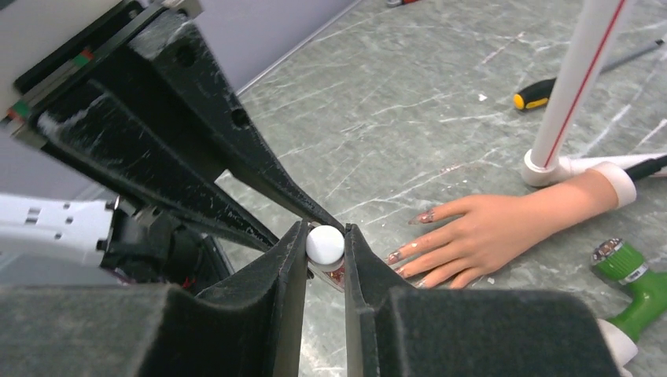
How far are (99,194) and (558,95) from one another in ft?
2.478

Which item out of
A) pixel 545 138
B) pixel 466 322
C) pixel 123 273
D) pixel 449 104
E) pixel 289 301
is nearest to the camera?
pixel 466 322

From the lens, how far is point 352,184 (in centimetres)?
49.0

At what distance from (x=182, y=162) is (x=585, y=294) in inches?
15.85

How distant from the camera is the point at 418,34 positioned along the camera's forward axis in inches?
22.82

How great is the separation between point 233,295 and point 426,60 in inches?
21.80

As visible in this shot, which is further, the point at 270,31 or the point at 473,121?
the point at 270,31

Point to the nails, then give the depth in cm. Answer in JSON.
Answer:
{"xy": [396, 257], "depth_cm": 38.8}

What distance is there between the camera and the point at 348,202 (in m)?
0.480

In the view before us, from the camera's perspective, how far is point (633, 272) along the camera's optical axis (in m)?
0.320

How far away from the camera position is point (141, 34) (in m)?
0.115

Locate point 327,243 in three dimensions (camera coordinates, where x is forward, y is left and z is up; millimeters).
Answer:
(132, 5, -22)

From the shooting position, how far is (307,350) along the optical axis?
16.11 inches

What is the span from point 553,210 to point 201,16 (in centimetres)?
59.5

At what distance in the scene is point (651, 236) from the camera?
0.356m

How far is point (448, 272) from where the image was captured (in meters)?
0.382

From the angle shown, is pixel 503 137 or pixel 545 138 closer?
pixel 545 138

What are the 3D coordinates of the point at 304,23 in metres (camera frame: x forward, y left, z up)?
(0.688, 0.072, 0.330)
